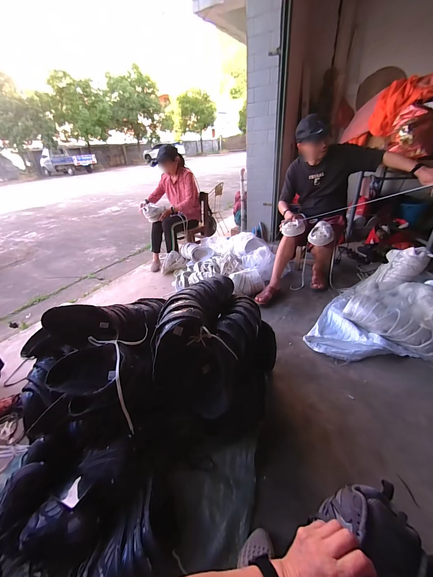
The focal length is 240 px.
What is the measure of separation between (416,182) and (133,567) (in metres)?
2.15

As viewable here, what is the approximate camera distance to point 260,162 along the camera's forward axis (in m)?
2.51

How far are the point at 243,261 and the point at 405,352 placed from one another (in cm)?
113.6

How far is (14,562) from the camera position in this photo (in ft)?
2.15

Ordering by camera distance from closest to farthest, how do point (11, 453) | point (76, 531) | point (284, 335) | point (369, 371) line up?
point (76, 531), point (11, 453), point (369, 371), point (284, 335)

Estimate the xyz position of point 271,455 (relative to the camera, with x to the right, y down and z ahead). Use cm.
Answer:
(19.5, 59.2, 85.5)

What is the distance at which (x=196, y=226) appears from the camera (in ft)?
8.98

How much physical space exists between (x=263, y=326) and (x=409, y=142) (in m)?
1.96

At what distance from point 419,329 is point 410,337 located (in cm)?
7.3

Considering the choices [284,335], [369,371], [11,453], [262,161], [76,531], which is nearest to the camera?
[76,531]

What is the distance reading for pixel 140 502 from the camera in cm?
68.0

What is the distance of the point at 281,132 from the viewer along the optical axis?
7.624 feet

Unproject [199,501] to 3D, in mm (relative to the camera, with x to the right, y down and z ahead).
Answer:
(-54, 669, 751)

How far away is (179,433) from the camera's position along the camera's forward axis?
0.86 m

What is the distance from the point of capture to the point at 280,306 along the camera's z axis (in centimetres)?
175.7

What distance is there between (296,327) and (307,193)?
1041 millimetres

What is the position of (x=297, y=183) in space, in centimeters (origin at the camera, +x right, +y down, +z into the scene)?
(63.2, -81.9, 189.5)

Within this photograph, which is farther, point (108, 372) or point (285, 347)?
point (285, 347)

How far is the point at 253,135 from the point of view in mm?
2409

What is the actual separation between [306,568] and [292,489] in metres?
0.54

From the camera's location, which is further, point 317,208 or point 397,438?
point 317,208

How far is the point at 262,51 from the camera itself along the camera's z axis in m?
2.02

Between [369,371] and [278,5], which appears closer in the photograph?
[369,371]
